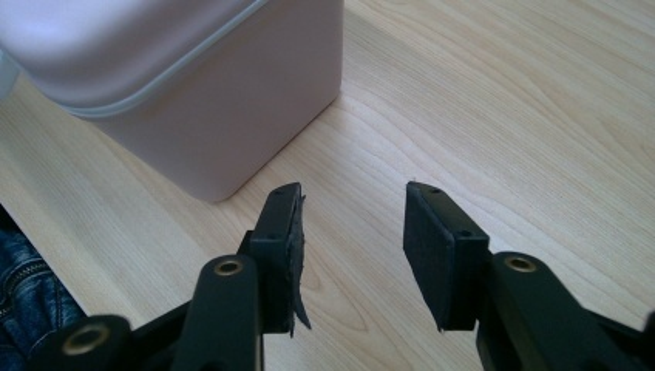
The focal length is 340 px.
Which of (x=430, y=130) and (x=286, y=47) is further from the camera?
(x=430, y=130)

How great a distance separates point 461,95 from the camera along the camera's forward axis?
269 mm

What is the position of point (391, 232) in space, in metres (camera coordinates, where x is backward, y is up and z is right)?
(-0.232, -0.033, 0.045)

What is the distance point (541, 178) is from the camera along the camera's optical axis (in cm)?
24.2

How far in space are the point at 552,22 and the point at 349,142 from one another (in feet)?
0.702

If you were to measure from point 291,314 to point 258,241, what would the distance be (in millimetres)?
19

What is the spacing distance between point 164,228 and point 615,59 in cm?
38.1

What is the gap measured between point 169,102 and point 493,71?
253mm

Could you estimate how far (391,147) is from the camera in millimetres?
255

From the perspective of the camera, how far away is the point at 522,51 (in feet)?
0.926

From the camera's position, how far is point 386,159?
9.91 inches

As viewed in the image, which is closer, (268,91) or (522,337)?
(522,337)

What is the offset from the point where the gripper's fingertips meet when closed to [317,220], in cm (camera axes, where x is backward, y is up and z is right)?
(-12.5, -1.8, -1.5)

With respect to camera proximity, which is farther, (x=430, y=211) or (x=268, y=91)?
(x=268, y=91)

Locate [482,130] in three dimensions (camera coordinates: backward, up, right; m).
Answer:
(-0.257, 0.042, 0.120)

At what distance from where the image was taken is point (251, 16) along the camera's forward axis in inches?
5.51

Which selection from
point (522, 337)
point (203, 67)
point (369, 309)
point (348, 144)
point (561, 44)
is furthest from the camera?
point (561, 44)

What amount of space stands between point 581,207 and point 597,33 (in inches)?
6.48

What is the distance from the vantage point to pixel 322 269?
8.86 inches

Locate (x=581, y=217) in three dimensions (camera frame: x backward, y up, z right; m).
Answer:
(-0.230, -0.022, 0.176)

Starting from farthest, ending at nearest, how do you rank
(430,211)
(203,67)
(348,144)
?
(348,144) > (203,67) > (430,211)

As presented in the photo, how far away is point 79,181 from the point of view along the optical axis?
25.6 centimetres

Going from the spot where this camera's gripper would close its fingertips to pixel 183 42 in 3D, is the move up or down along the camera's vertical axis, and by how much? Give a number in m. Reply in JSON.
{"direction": "up", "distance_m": 0.061}

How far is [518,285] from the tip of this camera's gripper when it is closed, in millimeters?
58

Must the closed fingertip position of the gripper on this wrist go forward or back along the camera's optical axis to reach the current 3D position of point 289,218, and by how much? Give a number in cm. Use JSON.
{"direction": "back", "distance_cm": 2.9}

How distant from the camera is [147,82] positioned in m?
0.126

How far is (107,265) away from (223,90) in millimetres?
162
